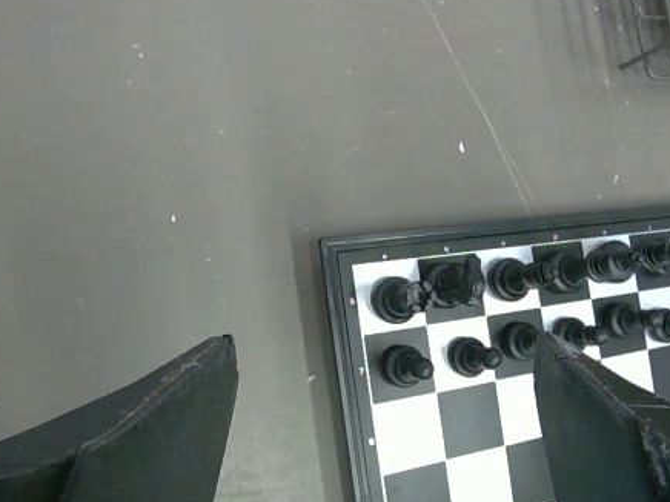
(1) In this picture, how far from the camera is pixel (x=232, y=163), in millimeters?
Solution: 316
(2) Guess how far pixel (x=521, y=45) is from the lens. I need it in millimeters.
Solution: 374
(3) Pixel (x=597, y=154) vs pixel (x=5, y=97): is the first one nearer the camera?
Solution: No.
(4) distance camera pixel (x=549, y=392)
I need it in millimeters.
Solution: 127
